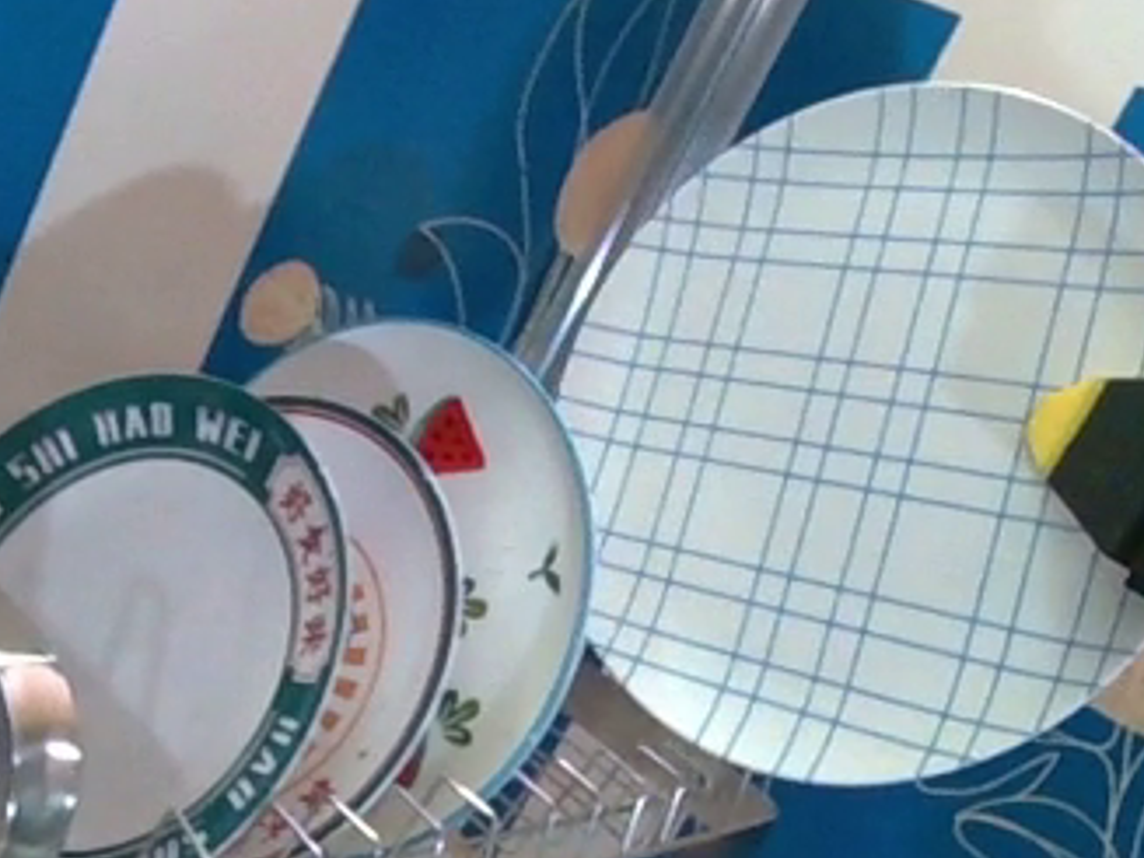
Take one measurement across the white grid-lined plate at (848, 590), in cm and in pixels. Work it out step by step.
True size ≈ 24.7 cm
Edge pixels: (767, 773), (997, 93)
Size in the image = √((997 − 767)² + (773 − 93)²) = 718 px
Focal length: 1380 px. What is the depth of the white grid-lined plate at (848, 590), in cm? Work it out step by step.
Depth = focal length × true size ÷ size in the image = 1380 × 24.7 ÷ 718 = 47.5 cm
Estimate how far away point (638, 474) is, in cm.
53.2
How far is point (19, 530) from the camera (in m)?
0.472
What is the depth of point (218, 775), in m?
0.407
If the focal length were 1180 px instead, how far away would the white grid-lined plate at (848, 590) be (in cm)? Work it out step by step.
Depth = focal length × true size ÷ size in the image = 1180 × 24.7 ÷ 718 = 40.6 cm
